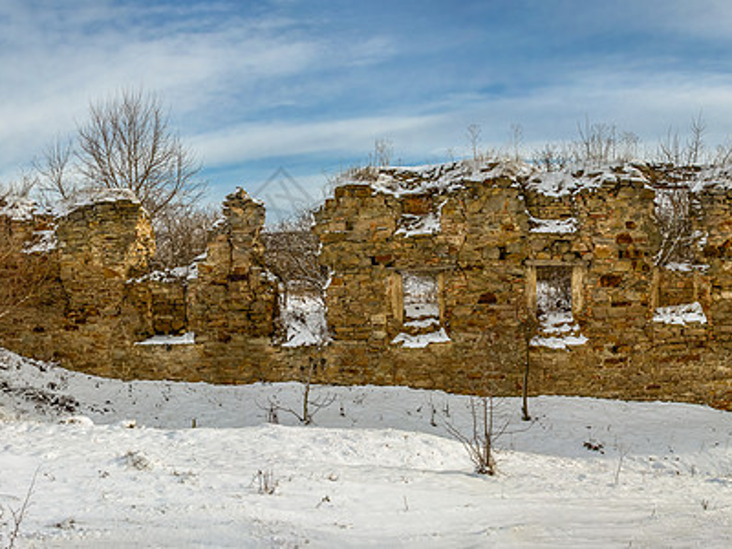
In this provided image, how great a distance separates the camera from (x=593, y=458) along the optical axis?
1055 centimetres

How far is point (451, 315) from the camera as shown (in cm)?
1276

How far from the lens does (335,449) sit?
895cm

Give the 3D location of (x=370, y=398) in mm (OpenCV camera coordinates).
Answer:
(19, 1709, 12300)

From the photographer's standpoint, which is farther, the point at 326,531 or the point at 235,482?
the point at 235,482

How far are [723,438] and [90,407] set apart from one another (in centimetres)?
832

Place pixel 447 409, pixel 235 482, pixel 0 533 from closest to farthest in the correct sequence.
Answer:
pixel 0 533 < pixel 235 482 < pixel 447 409

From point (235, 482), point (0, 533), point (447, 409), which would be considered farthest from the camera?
point (447, 409)

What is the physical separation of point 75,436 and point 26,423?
0.98 m

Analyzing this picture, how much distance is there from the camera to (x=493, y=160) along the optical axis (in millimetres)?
12870

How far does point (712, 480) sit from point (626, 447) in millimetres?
1797

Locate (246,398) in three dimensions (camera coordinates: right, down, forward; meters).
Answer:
(-1.72, 1.76, 12.35)

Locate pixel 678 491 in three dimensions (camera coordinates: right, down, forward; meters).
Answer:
(2.75, 1.97, 8.55)

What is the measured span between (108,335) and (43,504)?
296 inches

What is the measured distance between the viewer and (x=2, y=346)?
1355 centimetres

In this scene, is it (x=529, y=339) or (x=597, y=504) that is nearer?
(x=597, y=504)

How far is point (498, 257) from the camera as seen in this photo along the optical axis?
41.3ft

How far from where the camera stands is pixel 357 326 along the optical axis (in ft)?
41.6

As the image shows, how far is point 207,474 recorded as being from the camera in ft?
24.1

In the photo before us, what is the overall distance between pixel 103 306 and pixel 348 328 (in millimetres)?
3859

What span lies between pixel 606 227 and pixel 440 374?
9.99 ft

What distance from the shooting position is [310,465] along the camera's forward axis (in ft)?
26.6
